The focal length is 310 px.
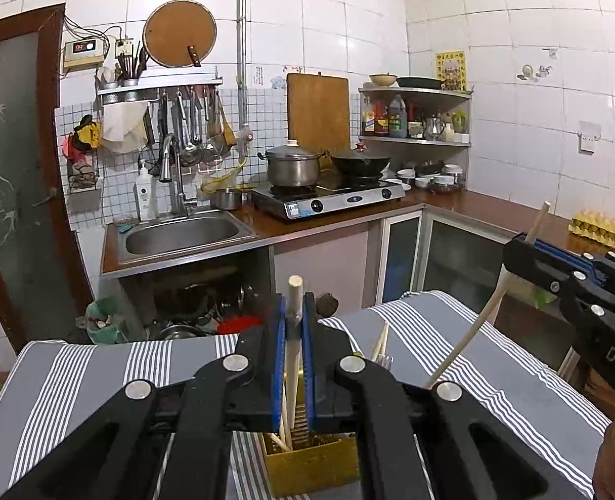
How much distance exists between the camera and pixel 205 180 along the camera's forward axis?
145.3 cm

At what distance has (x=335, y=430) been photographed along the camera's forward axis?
69 mm

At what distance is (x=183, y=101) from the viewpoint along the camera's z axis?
4.016 feet

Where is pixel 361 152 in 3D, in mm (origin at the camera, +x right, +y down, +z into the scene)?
(281, -493, 1521)

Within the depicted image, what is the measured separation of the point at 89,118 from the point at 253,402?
1.41 meters

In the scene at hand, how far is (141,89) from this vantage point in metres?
1.09

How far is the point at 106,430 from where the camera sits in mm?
53

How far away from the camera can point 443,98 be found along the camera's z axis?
1717mm

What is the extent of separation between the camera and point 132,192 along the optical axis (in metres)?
1.30

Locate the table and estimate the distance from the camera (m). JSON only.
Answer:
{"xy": [54, 390], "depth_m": 0.382}

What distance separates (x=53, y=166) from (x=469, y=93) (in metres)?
2.39

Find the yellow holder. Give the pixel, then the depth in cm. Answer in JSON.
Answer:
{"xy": [310, 466], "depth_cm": 27.4}

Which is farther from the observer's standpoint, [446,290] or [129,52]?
[446,290]

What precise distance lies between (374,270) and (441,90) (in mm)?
1161

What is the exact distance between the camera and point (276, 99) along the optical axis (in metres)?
1.55

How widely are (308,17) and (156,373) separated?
187.2 cm

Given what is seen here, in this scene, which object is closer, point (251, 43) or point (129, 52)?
point (129, 52)

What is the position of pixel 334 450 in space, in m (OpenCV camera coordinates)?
(0.030, 0.203, 0.269)

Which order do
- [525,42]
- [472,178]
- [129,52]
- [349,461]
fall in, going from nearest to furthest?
1. [349,461]
2. [129,52]
3. [525,42]
4. [472,178]
